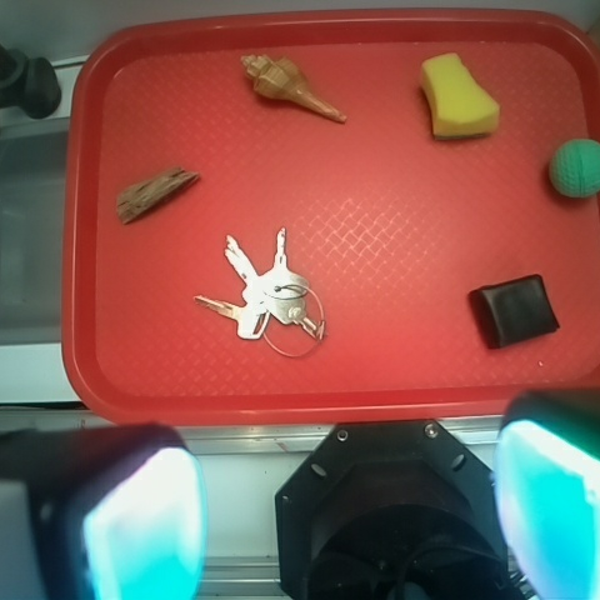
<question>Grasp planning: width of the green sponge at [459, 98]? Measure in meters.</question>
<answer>approx. 0.038 meters</answer>
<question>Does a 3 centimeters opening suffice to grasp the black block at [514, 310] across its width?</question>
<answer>no</answer>
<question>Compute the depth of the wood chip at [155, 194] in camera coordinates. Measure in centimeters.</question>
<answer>approx. 28.9 centimeters</answer>
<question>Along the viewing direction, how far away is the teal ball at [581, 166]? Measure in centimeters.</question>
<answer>approx. 27.0 centimeters</answer>
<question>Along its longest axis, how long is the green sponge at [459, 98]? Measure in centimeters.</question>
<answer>approx. 5.9 centimeters</answer>
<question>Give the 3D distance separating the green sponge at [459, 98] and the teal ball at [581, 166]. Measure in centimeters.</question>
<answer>approx. 9.5 centimeters</answer>
